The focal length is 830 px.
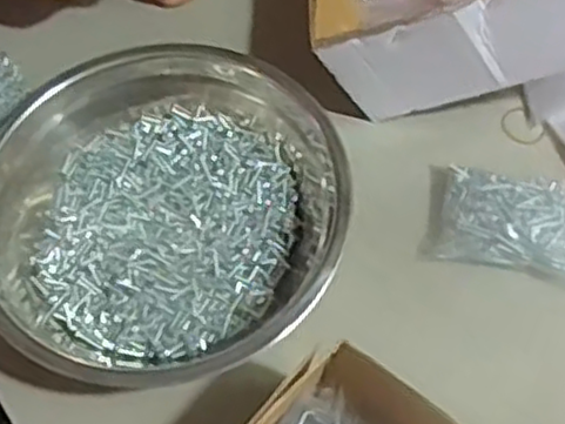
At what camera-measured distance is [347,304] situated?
0.584 meters

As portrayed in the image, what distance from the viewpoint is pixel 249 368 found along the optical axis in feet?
1.815

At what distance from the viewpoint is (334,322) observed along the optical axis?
0.583 m

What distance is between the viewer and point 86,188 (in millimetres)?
614

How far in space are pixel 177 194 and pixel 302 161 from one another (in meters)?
0.095

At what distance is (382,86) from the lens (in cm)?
59.8

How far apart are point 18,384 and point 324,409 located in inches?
8.22

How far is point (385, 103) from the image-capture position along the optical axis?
2.044ft

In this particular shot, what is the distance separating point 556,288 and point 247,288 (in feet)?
0.684

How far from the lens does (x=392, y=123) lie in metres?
0.639

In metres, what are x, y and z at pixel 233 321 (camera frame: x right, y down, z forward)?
(-0.033, 0.073, 0.563)

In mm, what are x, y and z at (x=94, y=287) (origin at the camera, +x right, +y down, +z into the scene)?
(-127, 50, 565)

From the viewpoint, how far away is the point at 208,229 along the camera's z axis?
598 millimetres

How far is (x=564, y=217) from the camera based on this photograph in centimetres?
57.6

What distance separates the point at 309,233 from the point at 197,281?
8.5 cm

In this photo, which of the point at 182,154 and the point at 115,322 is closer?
the point at 115,322

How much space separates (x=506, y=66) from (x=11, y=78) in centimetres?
37.1

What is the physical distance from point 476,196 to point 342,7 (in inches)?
7.00

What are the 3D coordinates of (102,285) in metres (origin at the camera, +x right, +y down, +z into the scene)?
(-0.121, 0.050, 0.565)

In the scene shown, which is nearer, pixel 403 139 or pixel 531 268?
pixel 531 268

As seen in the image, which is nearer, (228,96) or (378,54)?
(378,54)
